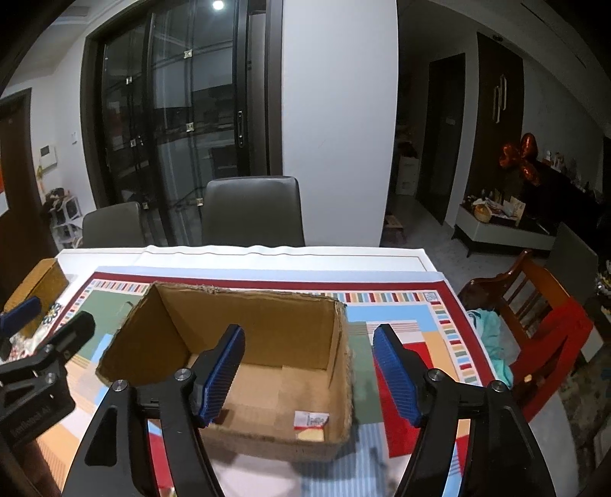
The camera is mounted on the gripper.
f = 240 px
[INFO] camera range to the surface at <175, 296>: 0.254 metres
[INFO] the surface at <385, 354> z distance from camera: 0.097 metres
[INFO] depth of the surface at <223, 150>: 1.229 metres
